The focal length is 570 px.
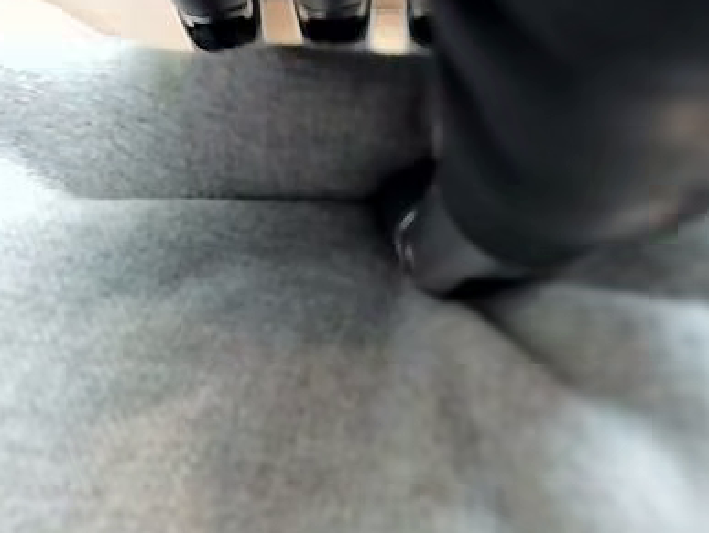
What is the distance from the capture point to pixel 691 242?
9.2cm

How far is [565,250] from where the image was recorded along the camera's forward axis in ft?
0.26

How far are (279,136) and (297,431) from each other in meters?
0.05

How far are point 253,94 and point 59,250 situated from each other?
0.04 m

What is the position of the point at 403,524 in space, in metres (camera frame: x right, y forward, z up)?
(0.008, 0.096, -0.043)

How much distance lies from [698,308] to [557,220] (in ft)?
0.12

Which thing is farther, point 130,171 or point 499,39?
point 130,171

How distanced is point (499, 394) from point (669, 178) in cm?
5.1

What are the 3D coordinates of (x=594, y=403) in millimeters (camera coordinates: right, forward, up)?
(41, 95, -24)

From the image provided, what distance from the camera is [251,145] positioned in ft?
0.32

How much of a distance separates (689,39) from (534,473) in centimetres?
7.2

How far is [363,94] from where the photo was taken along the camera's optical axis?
9.6 centimetres

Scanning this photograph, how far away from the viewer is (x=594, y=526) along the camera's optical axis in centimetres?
8.8

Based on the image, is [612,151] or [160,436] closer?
[612,151]

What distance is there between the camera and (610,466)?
90 millimetres

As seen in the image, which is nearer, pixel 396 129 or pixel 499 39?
pixel 499 39

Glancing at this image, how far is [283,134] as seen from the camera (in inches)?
3.83

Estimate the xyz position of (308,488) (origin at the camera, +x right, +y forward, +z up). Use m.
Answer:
(-0.007, 0.101, -0.038)

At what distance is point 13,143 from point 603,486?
11.4cm

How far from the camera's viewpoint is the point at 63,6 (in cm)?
45.1

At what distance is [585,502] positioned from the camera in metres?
0.09
